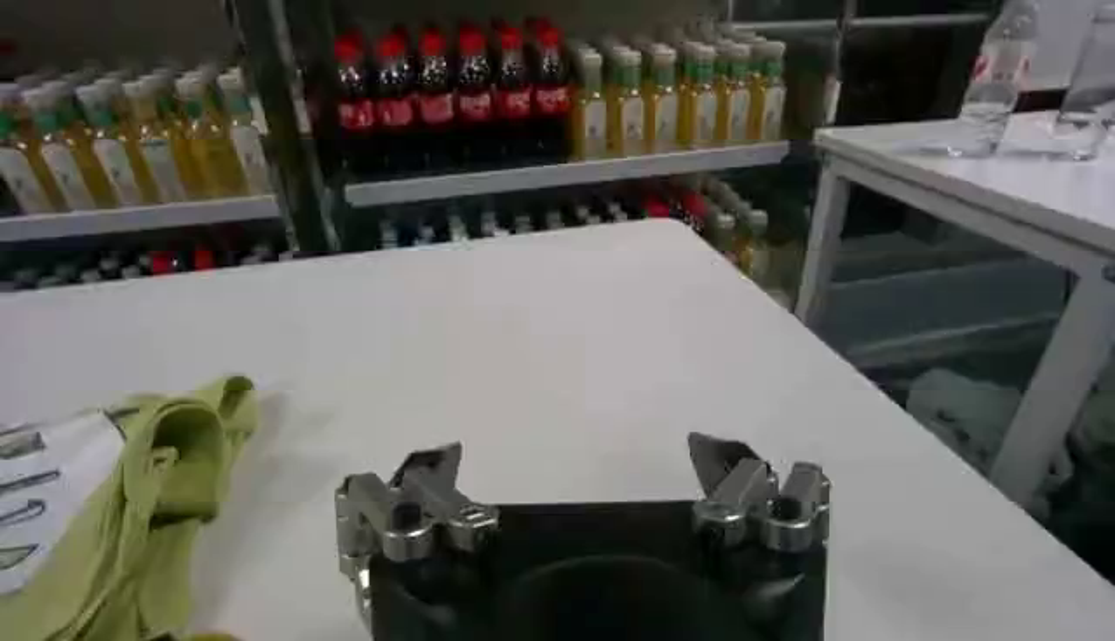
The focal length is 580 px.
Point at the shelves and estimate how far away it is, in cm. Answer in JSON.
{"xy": [525, 173], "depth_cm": 108.8}
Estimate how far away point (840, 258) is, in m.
2.192
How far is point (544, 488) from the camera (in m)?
0.317
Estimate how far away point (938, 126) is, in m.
1.040
